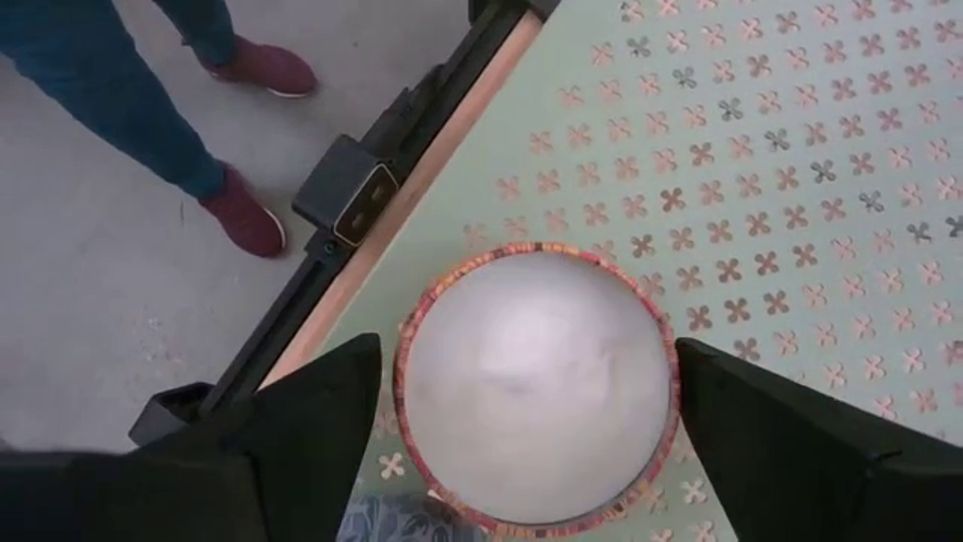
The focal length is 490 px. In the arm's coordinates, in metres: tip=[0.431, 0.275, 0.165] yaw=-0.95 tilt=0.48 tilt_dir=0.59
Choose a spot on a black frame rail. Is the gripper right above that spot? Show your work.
Black frame rail: at (407, 166)
Where the gripper would land: (528, 355)
Offset right in the picture ≈ -0.053 m
Offset up in the picture ≈ 0.102 m
Picture right, in the arm's axes = (cos(yaw), sin(yaw)) = (cos(-0.95), sin(-0.95)) = (0.582, -0.813)
Picture up, in the arm's axes = (-sin(yaw), cos(yaw)) = (0.813, 0.582)
Move = offset right × picture right + offset up × picture up = -0.053 × (0.582, -0.813) + 0.102 × (0.813, 0.582) = (0.052, 0.102) m
New position = tip + move = (0.431, 0.275) + (0.052, 0.102) = (0.483, 0.377) m
Distance to move = √(0.052² + 0.102²) = 0.114 m
Lined up (within 0.02 m)? 0.114 ≥ 0.02, so no
